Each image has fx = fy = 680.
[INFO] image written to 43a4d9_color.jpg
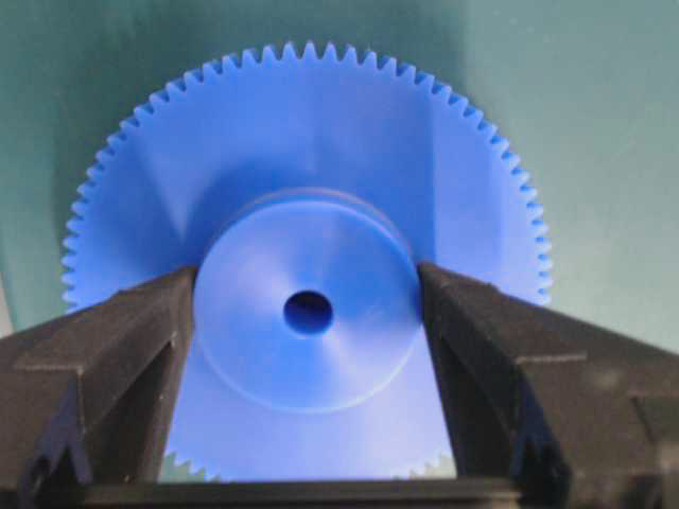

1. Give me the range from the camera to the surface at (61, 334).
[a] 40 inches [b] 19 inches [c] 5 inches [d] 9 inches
[c]
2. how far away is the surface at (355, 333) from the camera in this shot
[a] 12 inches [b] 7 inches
[b]
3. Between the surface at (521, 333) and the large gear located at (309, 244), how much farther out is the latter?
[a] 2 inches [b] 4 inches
[a]
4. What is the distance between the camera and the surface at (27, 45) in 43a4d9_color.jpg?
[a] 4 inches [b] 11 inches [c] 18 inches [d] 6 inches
[d]
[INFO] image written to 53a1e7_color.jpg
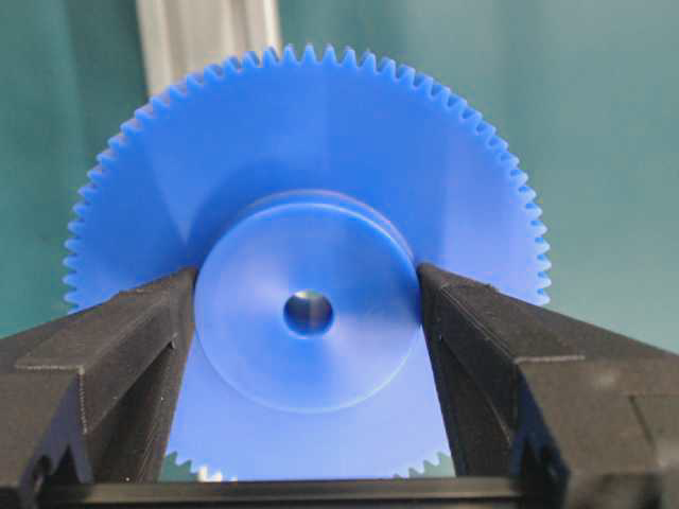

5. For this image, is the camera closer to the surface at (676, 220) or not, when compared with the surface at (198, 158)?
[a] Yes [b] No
[b]
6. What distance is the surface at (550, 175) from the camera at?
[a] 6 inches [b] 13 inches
[b]
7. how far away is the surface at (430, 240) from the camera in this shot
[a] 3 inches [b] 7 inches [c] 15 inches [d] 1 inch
[b]
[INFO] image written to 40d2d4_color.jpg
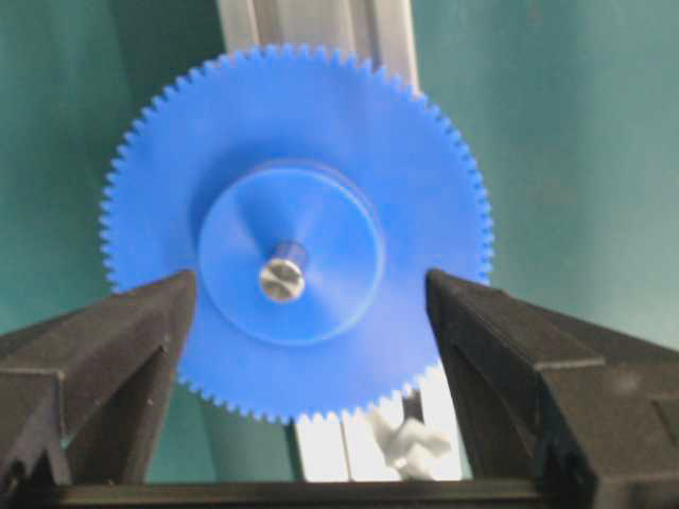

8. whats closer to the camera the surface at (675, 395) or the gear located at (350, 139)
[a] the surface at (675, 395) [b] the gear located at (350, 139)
[a]
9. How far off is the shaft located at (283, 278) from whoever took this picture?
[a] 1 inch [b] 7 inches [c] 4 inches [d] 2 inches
[b]
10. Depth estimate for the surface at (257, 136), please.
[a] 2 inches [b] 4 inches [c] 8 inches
[c]
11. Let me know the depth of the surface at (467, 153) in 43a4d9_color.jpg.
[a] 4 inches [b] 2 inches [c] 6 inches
[c]
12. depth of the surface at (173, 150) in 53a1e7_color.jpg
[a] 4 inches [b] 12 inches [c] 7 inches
[c]
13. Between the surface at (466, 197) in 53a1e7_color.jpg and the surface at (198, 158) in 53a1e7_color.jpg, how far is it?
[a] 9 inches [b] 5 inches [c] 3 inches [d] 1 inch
[c]
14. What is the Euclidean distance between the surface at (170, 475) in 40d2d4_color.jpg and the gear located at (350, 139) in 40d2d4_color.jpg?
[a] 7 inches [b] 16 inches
[a]
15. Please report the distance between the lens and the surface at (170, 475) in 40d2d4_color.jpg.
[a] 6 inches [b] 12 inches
[b]
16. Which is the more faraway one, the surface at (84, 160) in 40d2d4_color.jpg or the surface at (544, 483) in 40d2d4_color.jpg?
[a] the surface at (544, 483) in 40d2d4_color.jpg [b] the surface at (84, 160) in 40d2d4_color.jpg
[b]
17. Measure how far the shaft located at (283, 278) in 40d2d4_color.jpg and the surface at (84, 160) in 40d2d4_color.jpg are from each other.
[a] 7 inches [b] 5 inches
[b]
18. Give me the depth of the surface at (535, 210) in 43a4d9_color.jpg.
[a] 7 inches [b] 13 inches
[a]
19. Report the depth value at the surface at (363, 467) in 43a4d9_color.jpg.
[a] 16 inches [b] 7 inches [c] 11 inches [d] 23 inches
[b]
